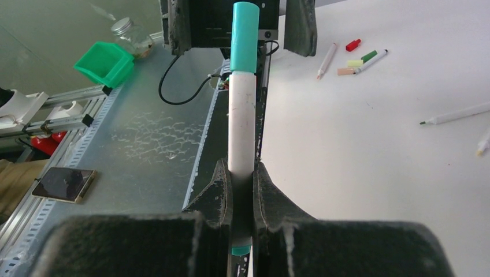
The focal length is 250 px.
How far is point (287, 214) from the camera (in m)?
0.076
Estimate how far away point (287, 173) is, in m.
0.413
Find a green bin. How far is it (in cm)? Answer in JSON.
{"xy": [107, 60], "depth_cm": 82.3}
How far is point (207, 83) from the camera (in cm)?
62.4
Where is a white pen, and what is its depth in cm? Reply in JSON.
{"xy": [327, 60], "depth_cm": 53.1}
